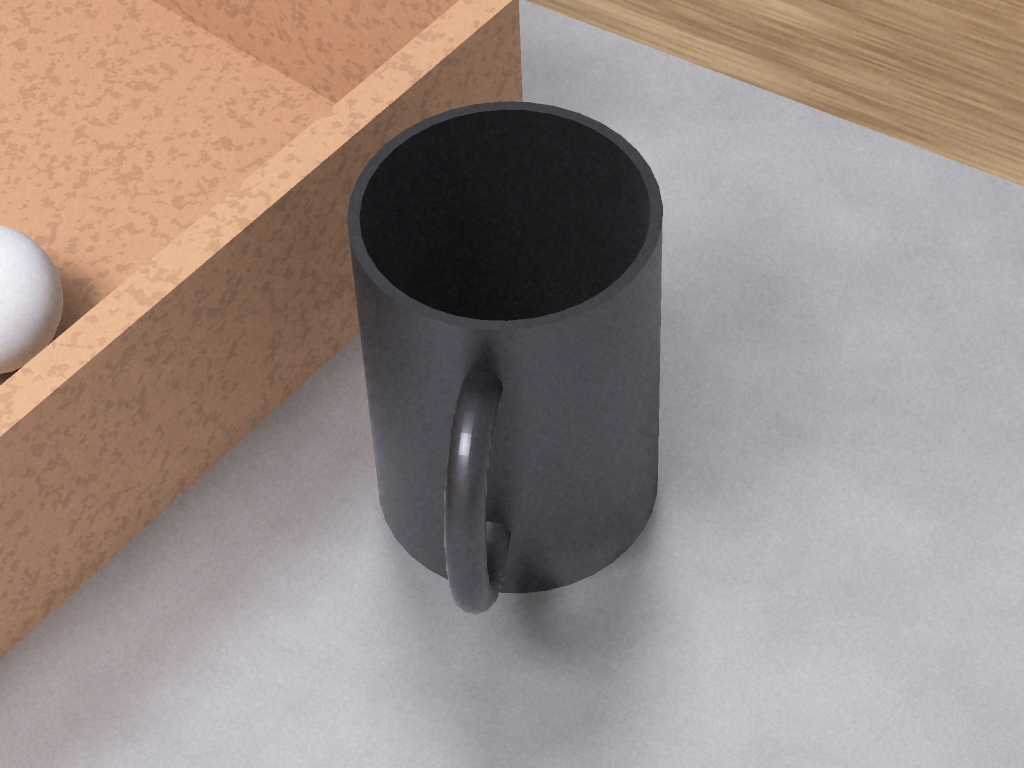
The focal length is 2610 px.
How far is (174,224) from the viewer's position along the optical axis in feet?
2.568

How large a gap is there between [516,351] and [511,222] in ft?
0.267

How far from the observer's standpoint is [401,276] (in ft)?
2.256

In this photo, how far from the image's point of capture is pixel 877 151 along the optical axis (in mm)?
797

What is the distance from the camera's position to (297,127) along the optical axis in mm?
808

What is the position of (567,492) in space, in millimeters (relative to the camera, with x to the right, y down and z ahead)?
(14, 28, 666)

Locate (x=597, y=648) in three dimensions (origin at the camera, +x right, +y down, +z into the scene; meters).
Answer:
(0.022, 0.069, 0.683)

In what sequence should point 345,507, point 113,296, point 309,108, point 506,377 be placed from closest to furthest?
point 506,377, point 113,296, point 345,507, point 309,108

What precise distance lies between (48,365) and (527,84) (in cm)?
22.6

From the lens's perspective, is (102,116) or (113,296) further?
(102,116)

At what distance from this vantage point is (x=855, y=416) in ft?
2.397

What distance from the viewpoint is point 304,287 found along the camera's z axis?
2.362 ft

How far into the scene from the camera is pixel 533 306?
2.357ft

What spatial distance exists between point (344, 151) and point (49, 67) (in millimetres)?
167

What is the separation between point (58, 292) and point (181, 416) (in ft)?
0.200

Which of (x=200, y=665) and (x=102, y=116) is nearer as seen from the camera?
(x=200, y=665)

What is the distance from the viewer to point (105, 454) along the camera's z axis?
2.232 feet
